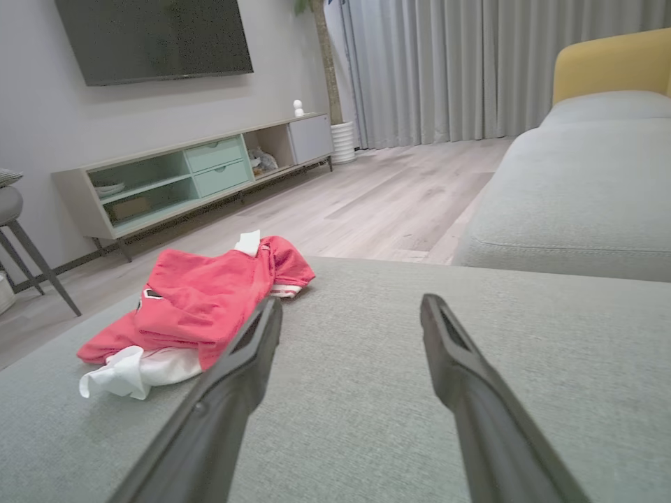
How far is point x=240, y=227 from where the picture was taken? 2.09 m
How far is point x=639, y=22 from where the picture was taken? 2.49 m
How far is point x=497, y=33 from where the picture was taken? 3.02 m
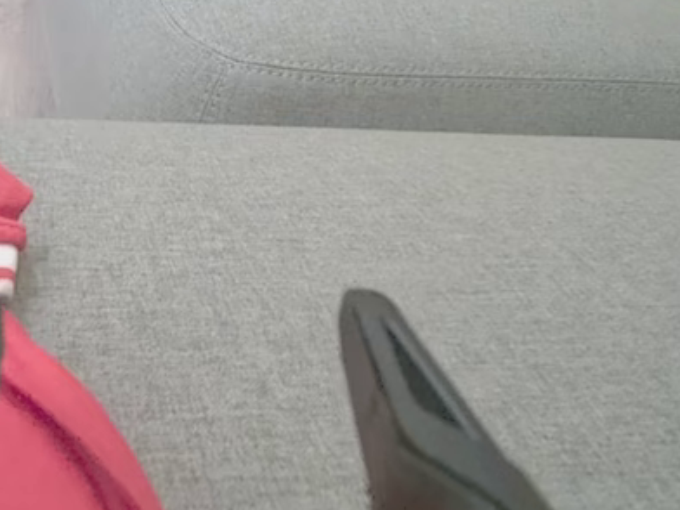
How far is point x=484, y=30 from where the picture was taken? 0.56 m
How far is point x=99, y=250 from where the picture was taken? 0.22 m
How far is point x=117, y=465 from where the picture was taken? 0.12 m
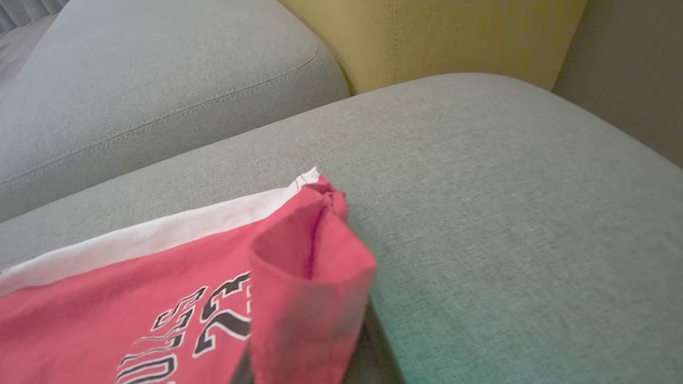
How far is point x=424, y=268 from where the picture was taken? 0.16 m
How far is point x=614, y=267 from where the picture was taken? 0.16 m
How far is point x=621, y=219 from where the picture was taken? 0.18 m
